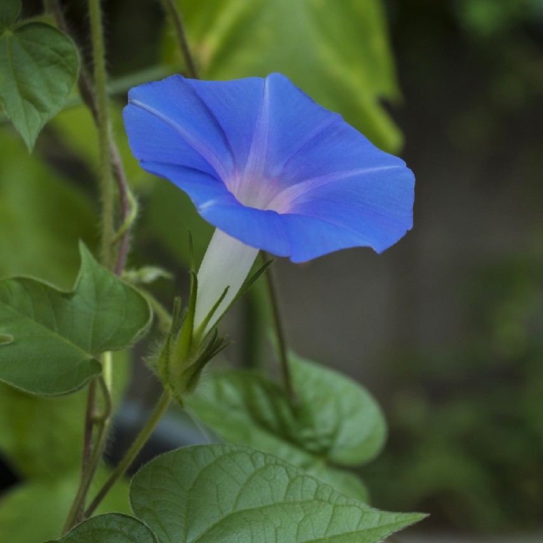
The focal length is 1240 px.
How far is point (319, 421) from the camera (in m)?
0.263
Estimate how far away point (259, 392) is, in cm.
26.0
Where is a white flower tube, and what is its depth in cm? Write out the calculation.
Location: (221, 275)
Edges: (202, 334), (235, 239)
Size in pixels = √((235 - 202)² + (334 - 239)²) = 101 px
Actual size ≈ 1.7 cm
Distance from the camera = focal length × actual size / size in pixels = 1240 × 1.7 / 101 = 20.9 cm
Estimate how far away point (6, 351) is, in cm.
20.3
